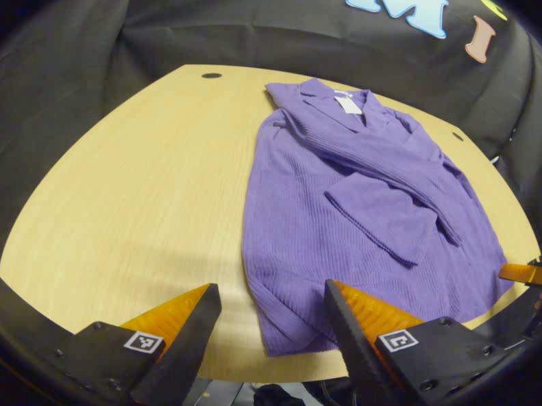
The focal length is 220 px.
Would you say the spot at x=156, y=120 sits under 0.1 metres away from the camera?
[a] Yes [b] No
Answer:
b
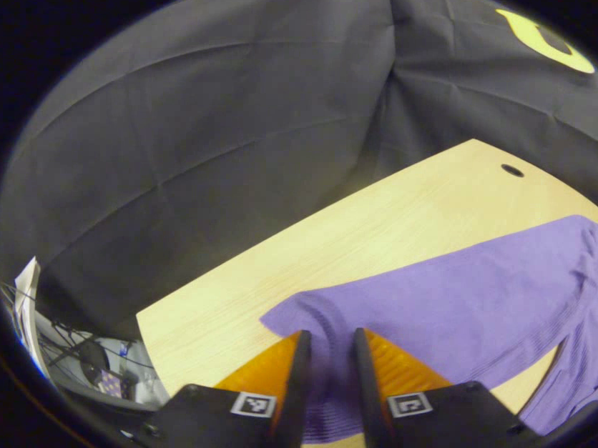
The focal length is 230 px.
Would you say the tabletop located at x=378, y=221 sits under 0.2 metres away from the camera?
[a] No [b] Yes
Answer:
a
